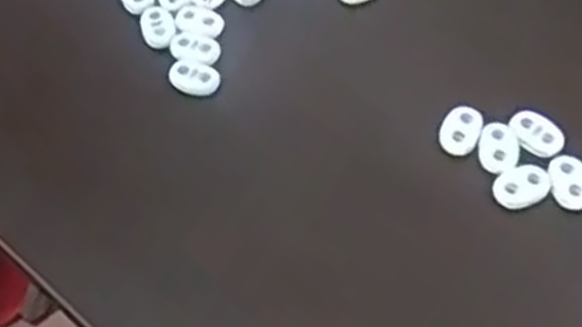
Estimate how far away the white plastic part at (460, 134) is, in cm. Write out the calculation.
Edge pixels: (460, 105), (460, 156)
Real size ≈ 2.1 cm
Size in the image = 156 − 105 = 51 px
Focal length ≈ 920 px
Distance = focal length × real size / size in the image = 920 × 2.1 / 51 = 37.9 cm
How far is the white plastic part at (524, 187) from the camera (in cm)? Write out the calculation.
Edge pixels: (491, 187), (550, 187)
Real size ≈ 2.3 cm
Size in the image = 550 − 491 = 59 px
Distance = focal length × real size / size in the image = 920 × 2.3 / 59 = 35.9 cm
